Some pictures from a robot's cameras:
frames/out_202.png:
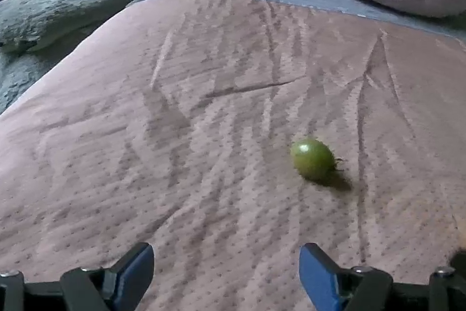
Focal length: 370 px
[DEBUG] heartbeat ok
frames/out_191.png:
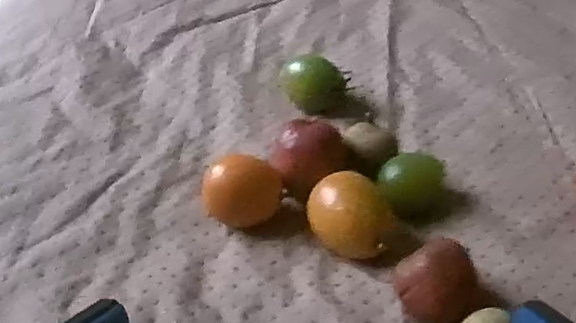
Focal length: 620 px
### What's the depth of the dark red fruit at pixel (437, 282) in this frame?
It's roughly 8.4 inches from the lens.

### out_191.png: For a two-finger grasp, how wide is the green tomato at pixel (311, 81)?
Just about 1.5 inches.

